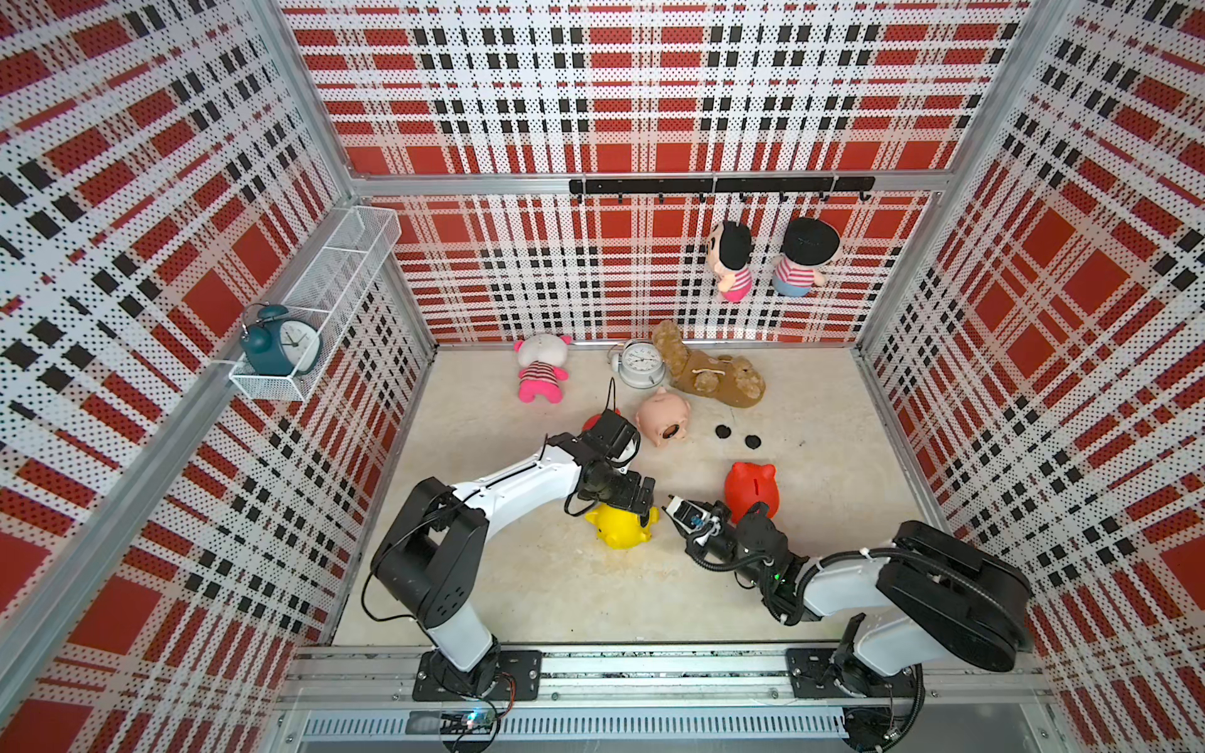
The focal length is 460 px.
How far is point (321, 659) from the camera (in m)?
0.785
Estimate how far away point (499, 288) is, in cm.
115.2
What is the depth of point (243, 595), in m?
0.676
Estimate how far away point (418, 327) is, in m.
1.184
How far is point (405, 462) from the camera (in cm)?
102.9
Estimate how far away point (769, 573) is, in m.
0.646
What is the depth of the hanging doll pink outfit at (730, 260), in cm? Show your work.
Actual span ≈ 16.6 cm
Edges: (730, 221), (730, 300)
Span in pixels = 300 - 221 = 79 px
Distance from the camera = focal length × actual span / span in pixels = 460 × 16.6 / 79 = 96.7 cm
